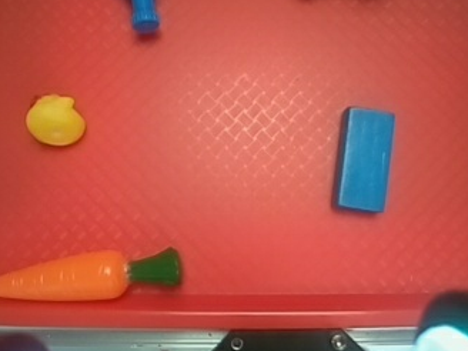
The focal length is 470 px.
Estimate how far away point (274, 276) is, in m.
0.29
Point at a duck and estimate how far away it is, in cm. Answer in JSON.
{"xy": [56, 120], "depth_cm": 27.5}
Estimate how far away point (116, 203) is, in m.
0.29
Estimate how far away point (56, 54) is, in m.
0.30
